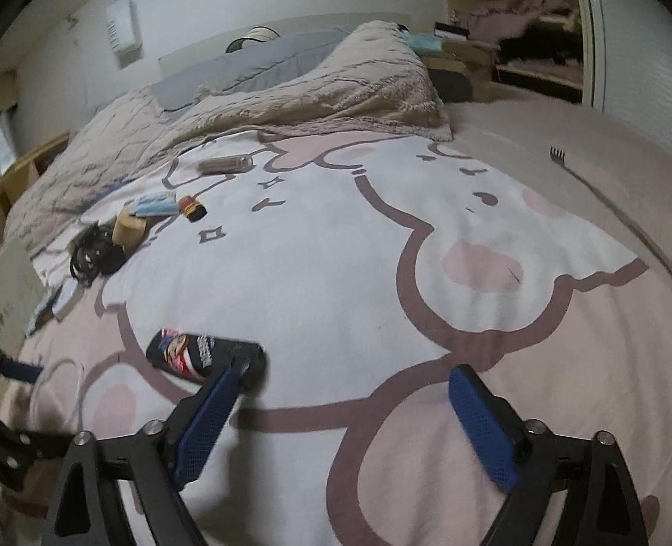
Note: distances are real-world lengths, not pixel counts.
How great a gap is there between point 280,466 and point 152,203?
1.140 feet

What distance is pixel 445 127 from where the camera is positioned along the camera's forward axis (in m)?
0.392

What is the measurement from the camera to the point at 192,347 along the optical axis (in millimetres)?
131

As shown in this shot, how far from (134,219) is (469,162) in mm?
377

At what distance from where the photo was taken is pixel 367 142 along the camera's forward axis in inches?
13.85

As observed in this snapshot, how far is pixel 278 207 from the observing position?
24.6 centimetres

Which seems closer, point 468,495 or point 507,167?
point 468,495

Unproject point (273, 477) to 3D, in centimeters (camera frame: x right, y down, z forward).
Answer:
(-2.3, 7.2, 8.1)

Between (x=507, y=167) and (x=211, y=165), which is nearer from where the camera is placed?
(x=507, y=167)

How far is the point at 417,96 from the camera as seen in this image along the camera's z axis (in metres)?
0.374

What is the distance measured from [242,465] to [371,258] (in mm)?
127

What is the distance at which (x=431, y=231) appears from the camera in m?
0.173

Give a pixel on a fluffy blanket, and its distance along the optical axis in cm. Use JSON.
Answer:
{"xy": [295, 93], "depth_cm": 42.1}

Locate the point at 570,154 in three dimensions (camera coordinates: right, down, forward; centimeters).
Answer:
(35.4, -19.1, 29.8)

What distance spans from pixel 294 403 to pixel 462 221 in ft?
0.502

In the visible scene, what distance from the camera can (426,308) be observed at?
128 millimetres

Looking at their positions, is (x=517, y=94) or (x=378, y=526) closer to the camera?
(x=378, y=526)

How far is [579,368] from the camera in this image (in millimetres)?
79
